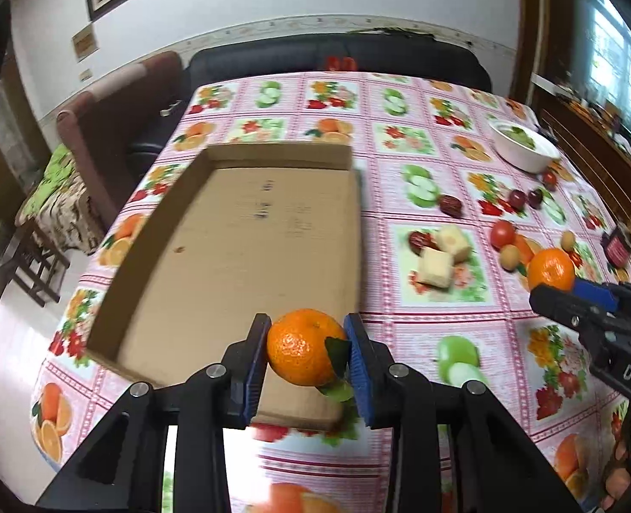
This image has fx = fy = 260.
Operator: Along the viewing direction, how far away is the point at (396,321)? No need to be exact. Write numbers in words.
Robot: Eight inches.
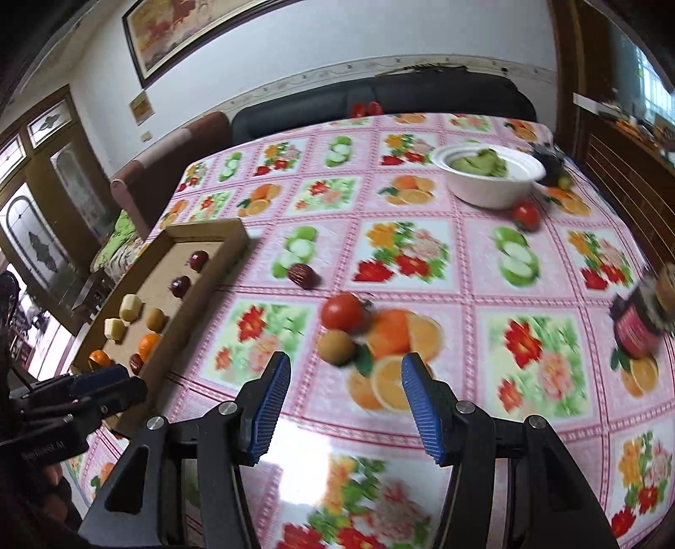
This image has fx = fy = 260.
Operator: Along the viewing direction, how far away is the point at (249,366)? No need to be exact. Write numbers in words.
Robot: Eight inches.
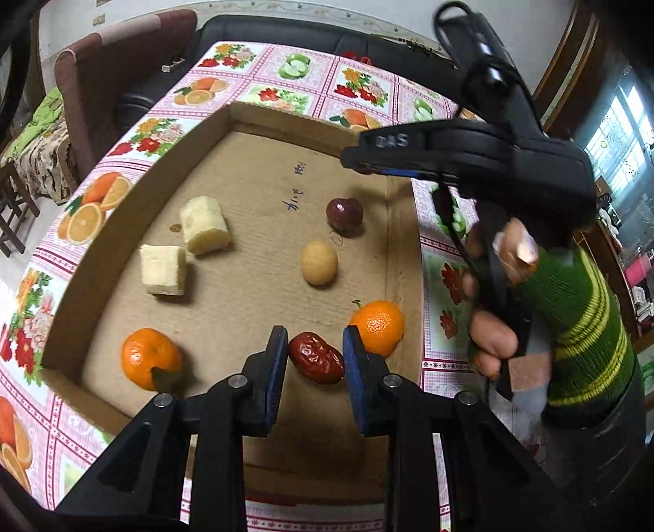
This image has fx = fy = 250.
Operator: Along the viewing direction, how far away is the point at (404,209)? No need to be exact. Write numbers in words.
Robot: Eight inches.
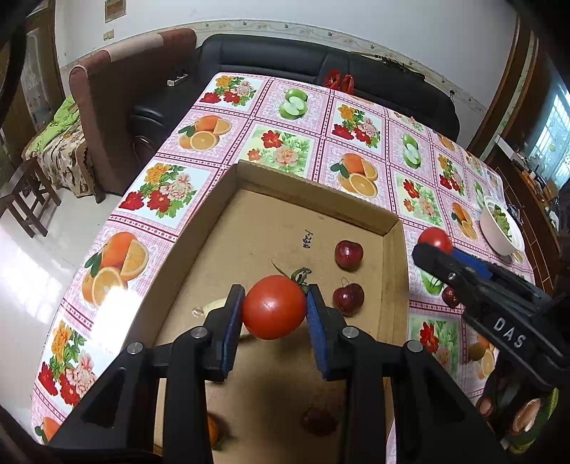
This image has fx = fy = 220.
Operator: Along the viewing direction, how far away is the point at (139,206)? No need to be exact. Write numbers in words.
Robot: Nine inches.
